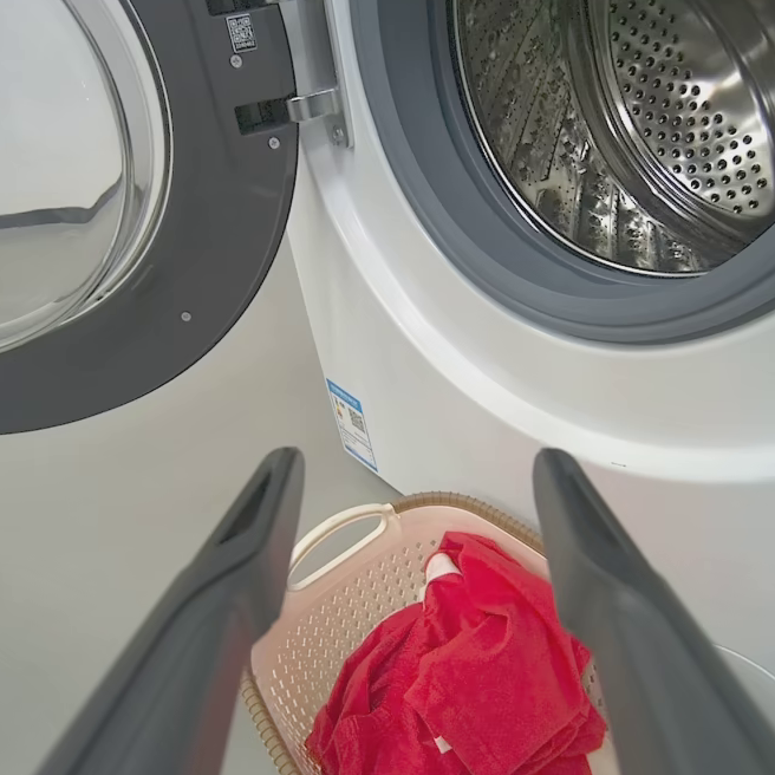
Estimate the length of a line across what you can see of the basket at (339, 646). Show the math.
Actual size ~ 24.4 cm
Edge pixels: (259, 731), (479, 500)
Size in pixels = sqrt((479 - 259)**2 + (731 - 500)**2) = 319 px
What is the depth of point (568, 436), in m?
0.42
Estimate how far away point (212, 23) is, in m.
0.39
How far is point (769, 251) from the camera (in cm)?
26.1
